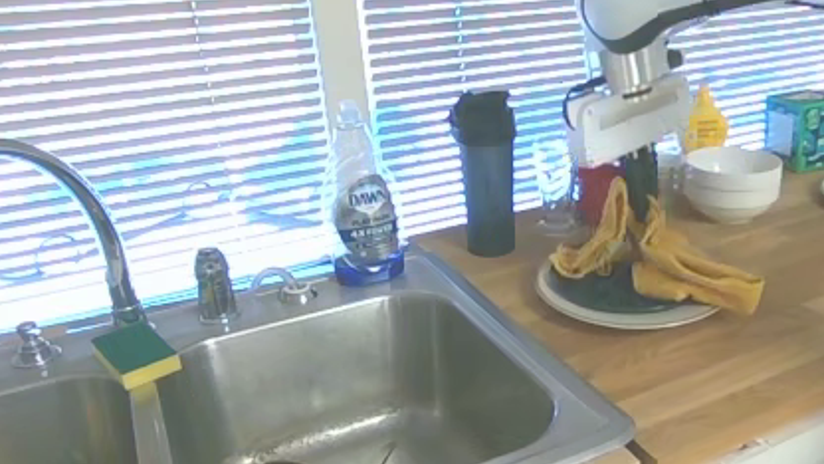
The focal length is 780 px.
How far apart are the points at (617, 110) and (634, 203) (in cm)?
13.2
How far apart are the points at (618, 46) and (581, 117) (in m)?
0.121
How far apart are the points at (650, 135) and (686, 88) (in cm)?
8.4
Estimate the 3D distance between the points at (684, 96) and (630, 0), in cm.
26.1
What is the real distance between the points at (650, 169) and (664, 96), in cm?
9.3
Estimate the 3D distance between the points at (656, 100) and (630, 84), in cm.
7.2
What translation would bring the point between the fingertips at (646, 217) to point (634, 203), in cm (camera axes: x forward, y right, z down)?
-1.0, -1.7, -1.7
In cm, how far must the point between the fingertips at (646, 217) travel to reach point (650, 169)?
6.4
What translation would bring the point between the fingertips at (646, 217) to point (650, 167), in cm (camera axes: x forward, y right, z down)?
-2.6, 0.1, -6.1
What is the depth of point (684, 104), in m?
1.005
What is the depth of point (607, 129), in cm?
92.8
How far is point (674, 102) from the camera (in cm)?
99.4
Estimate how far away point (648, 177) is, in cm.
99.5
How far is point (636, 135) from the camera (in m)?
0.960
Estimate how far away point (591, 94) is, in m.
0.923
